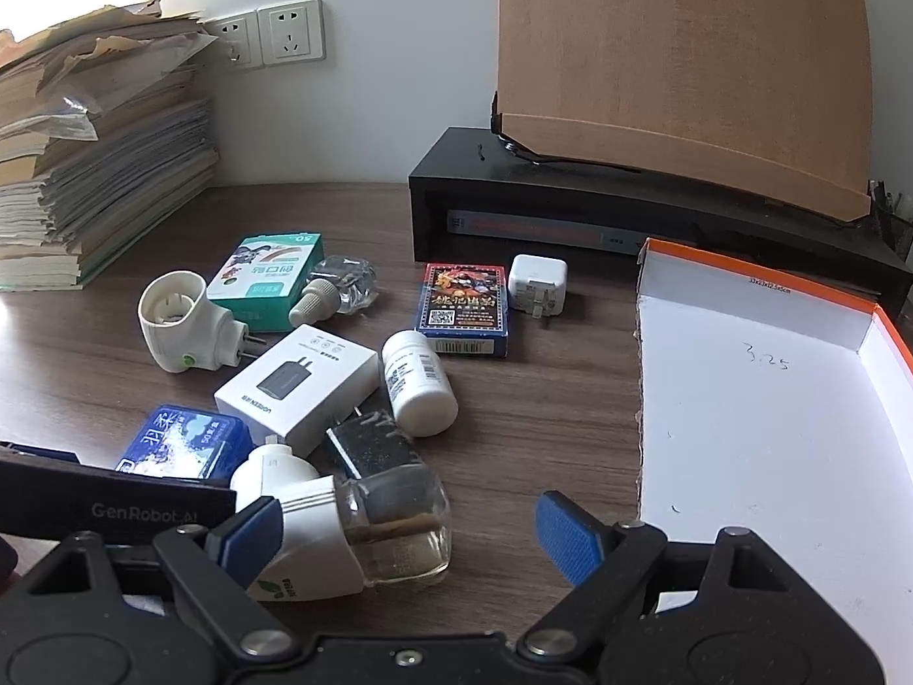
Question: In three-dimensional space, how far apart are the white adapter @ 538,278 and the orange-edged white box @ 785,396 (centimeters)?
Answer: Roughly 19.6 cm.

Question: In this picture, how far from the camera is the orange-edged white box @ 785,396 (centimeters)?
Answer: The camera is 25.9 cm from the orange-edged white box @ 785,396.

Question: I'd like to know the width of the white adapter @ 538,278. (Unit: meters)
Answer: Looks like 0.041 m.

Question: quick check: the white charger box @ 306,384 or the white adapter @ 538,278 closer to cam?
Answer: Going with the white charger box.

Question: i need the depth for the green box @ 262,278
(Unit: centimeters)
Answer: It's roughly 33.6 cm from the lens.

